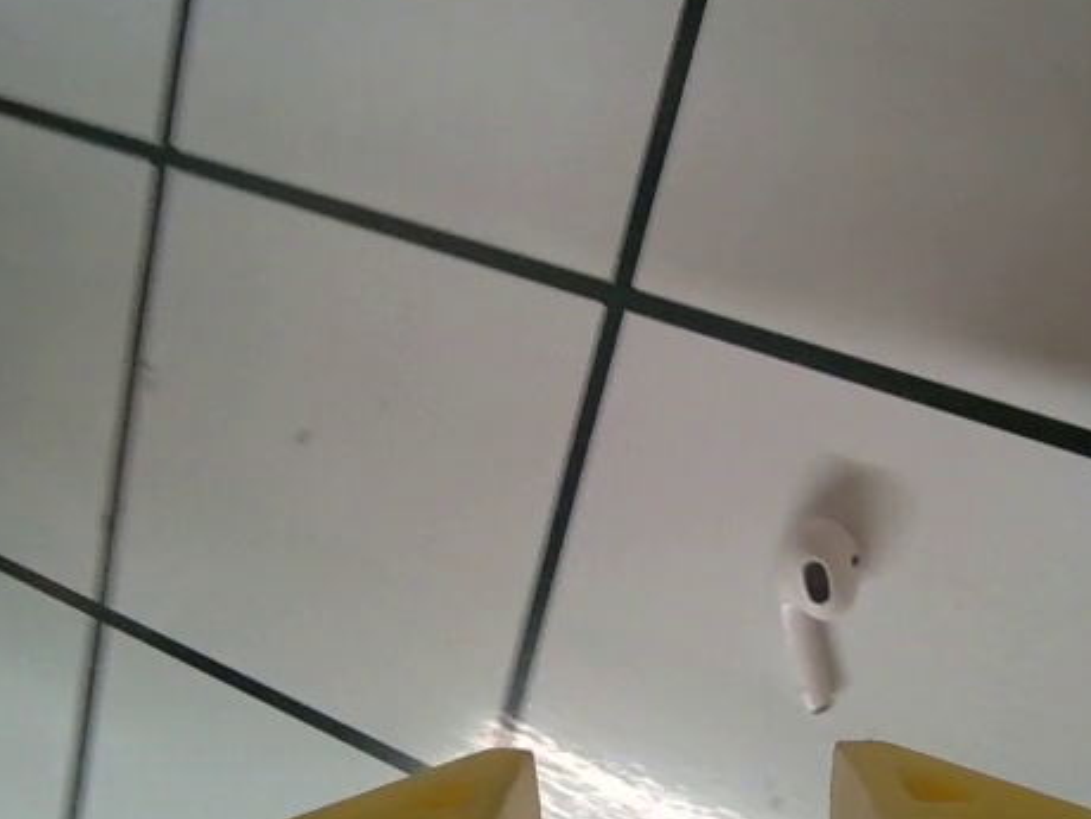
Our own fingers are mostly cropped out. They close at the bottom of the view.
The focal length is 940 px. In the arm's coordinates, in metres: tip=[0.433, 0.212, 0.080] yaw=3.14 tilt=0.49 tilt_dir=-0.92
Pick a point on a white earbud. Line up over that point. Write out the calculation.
White earbud: pixel (819, 568)
Where the gripper would land: (802, 625)
Offset right in the picture ≈ 0.005 m
Offset up in the picture ≈ 0.012 m
Picture right, in the arm's axes = (cos(yaw), sin(yaw)) = (cos(3.14), sin(3.14)) = (-1.000, 0.002)
Picture up, in the arm's axes = (-sin(yaw), cos(yaw)) = (-0.002, -1.000)
Move = offset right · picture right + offset up · picture up = 0.005 · (-1.000, 0.002) + 0.012 · (-0.002, -1.000) = (-0.005, -0.012) m
Target = tip + move = (0.433, 0.212) + (-0.005, -0.012) = (0.428, 0.200) m
Length of the move = √((-0.005)² + (-0.012)²) = 0.013 m
Lined up before moving (within 0.02 m)? 0.013 < 0.02, so yes
